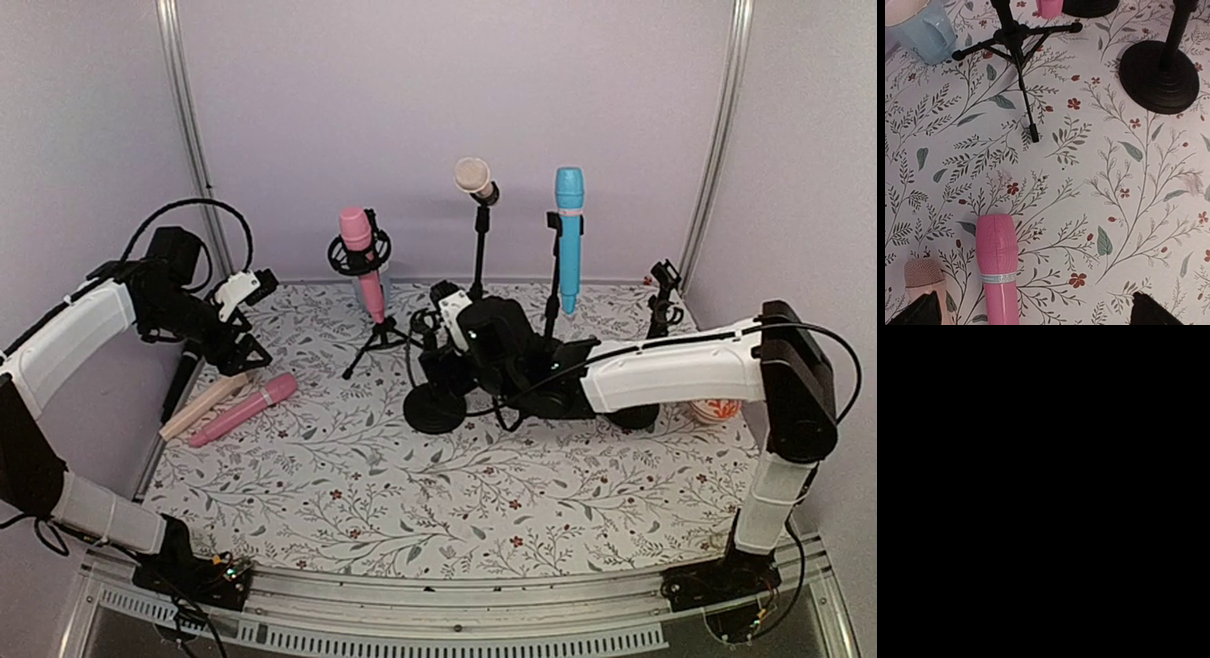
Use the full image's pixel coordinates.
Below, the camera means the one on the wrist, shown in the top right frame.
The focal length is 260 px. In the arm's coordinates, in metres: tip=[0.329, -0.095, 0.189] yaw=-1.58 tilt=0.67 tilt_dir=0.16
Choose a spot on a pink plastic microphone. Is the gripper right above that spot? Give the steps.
Pink plastic microphone: pixel (999, 274)
Where the gripper would land: (1056, 262)
Offset right in the picture ≈ -0.055 m
Offset up in the picture ≈ -0.011 m
Picture right, in the arm's axes = (cos(yaw), sin(yaw)) = (cos(-1.58), sin(-1.58)) = (-0.009, -1.000)
Picture up, in the arm's axes = (-sin(yaw), cos(yaw)) = (1.000, -0.009)
Move = offset right · picture right + offset up · picture up = -0.055 · (-0.009, -1.000) + (-0.011) · (1.000, -0.009) = (-0.011, 0.055) m
Target = tip + move = (0.329, -0.095) + (-0.011, 0.055) = (0.318, -0.040) m
Length of the move = √((-0.011)² + 0.055²) = 0.056 m
Lined up (within 0.02 m)? 0.056 ≥ 0.02, so no
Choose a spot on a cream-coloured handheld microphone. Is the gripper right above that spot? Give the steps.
Cream-coloured handheld microphone: pixel (924, 274)
Where the gripper would land: (1056, 262)
Offset right in the picture ≈ -0.140 m
Offset up in the picture ≈ -0.017 m
Picture right, in the arm's axes = (cos(yaw), sin(yaw)) = (cos(-1.58), sin(-1.58)) = (-0.009, -1.000)
Picture up, in the arm's axes = (-sin(yaw), cos(yaw)) = (1.000, -0.009)
Move = offset right · picture right + offset up · picture up = -0.140 · (-0.009, -1.000) + (-0.017) · (1.000, -0.009) = (-0.016, 0.140) m
Target = tip + move = (0.329, -0.095) + (-0.016, 0.140) = (0.313, 0.045) m
Length of the move = √((-0.016)² + 0.140²) = 0.141 m
Lined up (within 0.02 m)? 0.141 ≥ 0.02, so no
